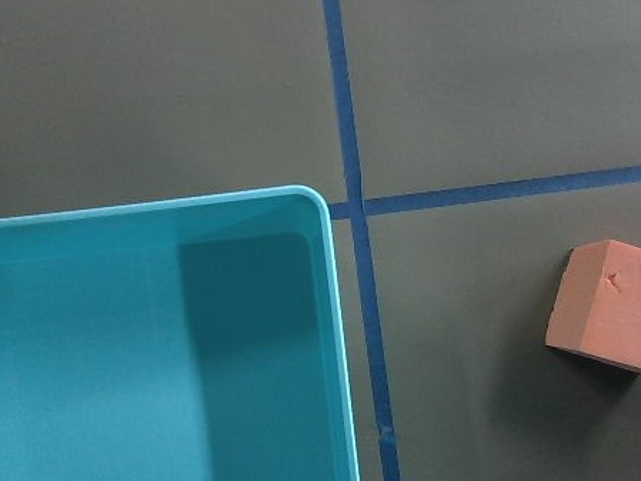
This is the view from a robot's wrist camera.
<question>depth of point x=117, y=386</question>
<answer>Point x=117, y=386 appears at a camera distance of 39.4cm.</answer>
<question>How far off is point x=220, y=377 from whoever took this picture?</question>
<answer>Point x=220, y=377 sits 39.4cm from the camera.</answer>
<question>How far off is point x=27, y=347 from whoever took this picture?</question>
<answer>From the viewpoint of this photo, point x=27, y=347 is 39.6cm away.</answer>
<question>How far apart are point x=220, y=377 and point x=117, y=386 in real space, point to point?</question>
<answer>The real-world distance between point x=220, y=377 and point x=117, y=386 is approximately 6.1cm.</answer>
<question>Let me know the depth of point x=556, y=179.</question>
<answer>Point x=556, y=179 has a depth from the camera of 40.4cm.</answer>
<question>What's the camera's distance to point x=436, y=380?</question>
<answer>From the lens, point x=436, y=380 is about 39.5cm away.</answer>
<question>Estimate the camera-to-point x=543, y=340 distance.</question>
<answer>Relative to the camera, point x=543, y=340 sits at a depth of 39.6cm.</answer>
